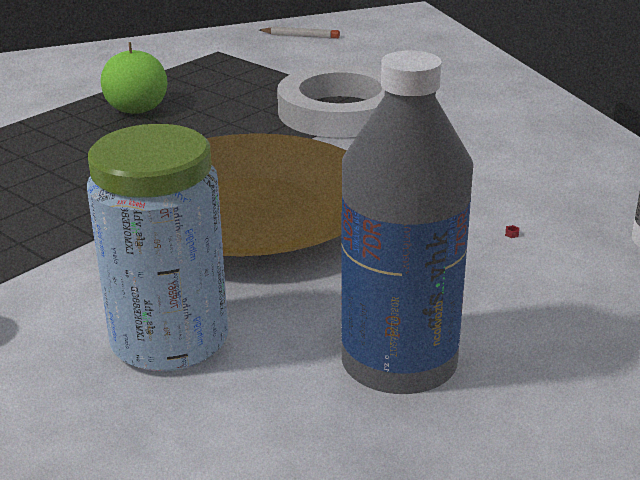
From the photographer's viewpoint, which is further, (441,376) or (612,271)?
(612,271)

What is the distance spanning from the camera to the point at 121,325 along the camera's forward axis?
1.826ft

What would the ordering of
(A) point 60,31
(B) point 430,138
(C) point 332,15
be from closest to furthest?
(B) point 430,138, (C) point 332,15, (A) point 60,31

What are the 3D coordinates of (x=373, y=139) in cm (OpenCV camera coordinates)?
(2.7, -5.1, 49.6)

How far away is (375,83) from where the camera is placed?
2.978 feet

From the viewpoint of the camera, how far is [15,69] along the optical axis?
1.01 metres

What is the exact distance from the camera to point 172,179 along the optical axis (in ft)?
1.67

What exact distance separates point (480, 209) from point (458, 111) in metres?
0.19

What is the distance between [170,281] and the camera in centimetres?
53.5

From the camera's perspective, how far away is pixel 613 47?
3.60 m

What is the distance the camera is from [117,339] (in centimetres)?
56.6

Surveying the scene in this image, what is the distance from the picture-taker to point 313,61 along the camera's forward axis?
1022 mm

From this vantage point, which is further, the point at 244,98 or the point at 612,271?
the point at 244,98

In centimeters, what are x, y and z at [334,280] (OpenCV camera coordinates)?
(1.0, 2.7, 65.6)

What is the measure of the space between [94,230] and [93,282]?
0.12 meters

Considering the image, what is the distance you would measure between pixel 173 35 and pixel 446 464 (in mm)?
727

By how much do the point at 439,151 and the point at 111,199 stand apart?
174 mm
